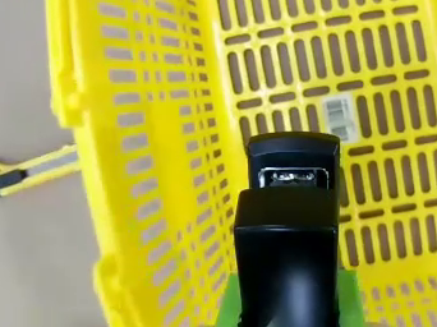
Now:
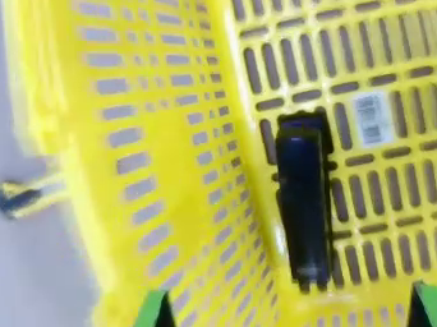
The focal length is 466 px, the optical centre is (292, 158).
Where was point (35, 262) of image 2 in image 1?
[16, 238]
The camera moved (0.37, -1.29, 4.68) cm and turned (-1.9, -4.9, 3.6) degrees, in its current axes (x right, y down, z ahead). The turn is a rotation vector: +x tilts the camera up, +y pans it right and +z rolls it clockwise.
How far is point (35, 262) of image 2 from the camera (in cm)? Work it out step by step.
In image 1: (16, 238)
Lens distortion: too large to triangulate
Depth ≈ 35.9 cm
